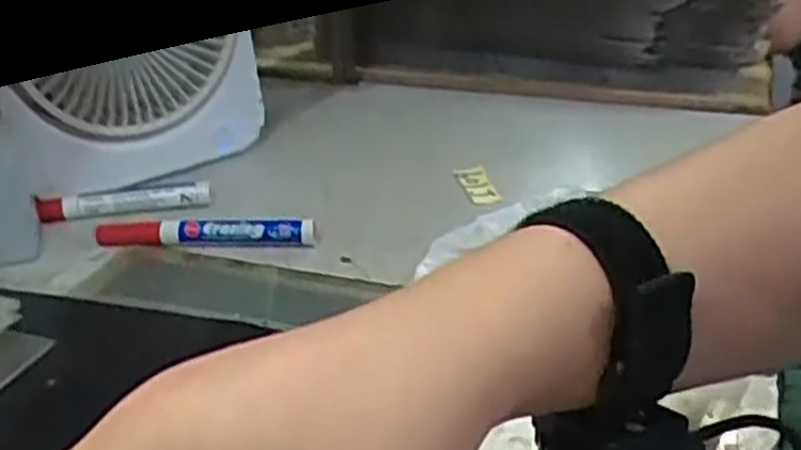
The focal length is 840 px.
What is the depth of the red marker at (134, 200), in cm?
56.7
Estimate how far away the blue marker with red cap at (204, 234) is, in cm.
52.3
